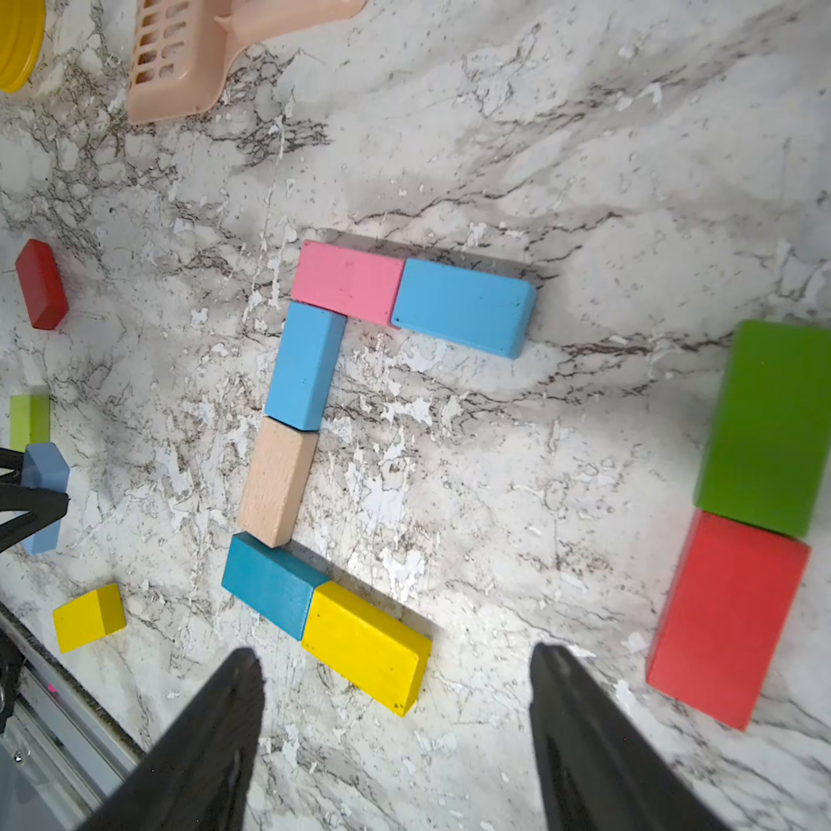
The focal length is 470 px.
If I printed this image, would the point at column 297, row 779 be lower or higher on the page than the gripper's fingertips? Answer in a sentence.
The point at column 297, row 779 is lower in the image.

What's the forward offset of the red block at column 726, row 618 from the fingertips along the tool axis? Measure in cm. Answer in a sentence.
The remaining forward travel before the fingers are even with the red block at column 726, row 618 is 4.6 centimeters.

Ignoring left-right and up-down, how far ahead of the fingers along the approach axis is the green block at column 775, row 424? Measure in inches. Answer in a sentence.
Along the tool axis, the green block at column 775, row 424 sits beyond the tool tip by 2.7 inches.

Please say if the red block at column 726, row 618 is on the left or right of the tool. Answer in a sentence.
Relative to the gripper, the red block at column 726, row 618 is on the right.

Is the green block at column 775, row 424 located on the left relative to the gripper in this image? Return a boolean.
false

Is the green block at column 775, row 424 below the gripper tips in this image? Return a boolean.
False.

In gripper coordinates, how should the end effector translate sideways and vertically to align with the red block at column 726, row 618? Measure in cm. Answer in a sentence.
To line the gripper up with the red block at column 726, row 618 in its own frame, it should move 11.0 centimeters right and 3.5 centimeters down.

